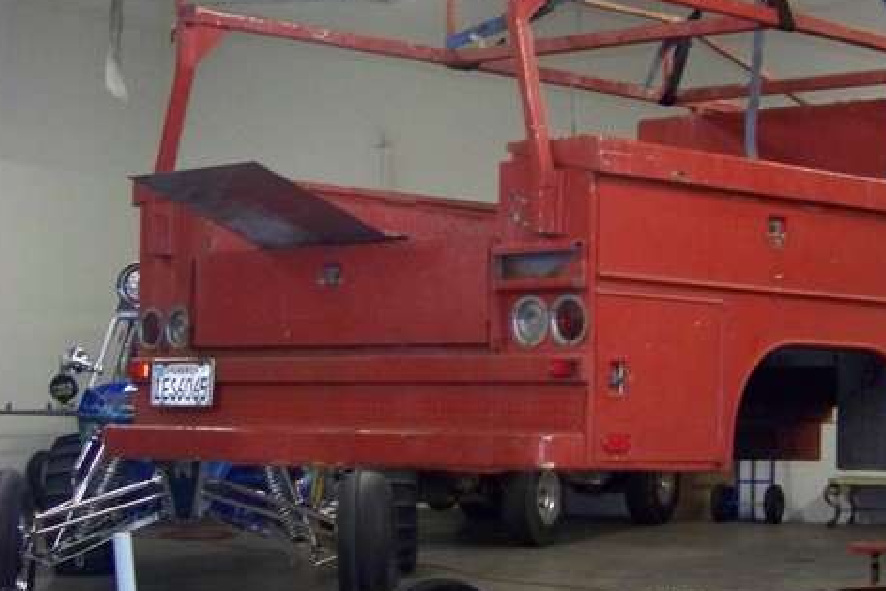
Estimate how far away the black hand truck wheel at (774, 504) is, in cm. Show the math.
Edge pixels: (774, 483), (774, 524)
True span ≈ 33.0 cm
Span in pixels = 524 − 483 = 41 px
Focal length ≈ 2400 px
Depth = focal length × true span / span in pixels = 2400 × 33.0 / 41 = 1931.7 cm
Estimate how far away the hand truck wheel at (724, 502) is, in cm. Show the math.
Edge pixels: (723, 482), (723, 522)
True span ≈ 32.4 cm
Span in pixels = 522 − 482 = 40 px
Depth = focal length × true span / span in pixels = 2400 × 32.4 / 40 = 1944.0 cm
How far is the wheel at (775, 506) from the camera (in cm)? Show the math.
Edge pixels: (774, 483), (774, 524)
True span ≈ 33.0 cm
Span in pixels = 524 − 483 = 41 px
Depth = focal length × true span / span in pixels = 2400 × 33.0 / 41 = 1931.7 cm
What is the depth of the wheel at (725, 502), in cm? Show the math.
Edge pixels: (723, 483), (723, 522)
True span ≈ 32.0 cm
Span in pixels = 522 − 483 = 39 px
Depth = focal length × true span / span in pixels = 2400 × 32.0 / 39 = 1969.2 cm
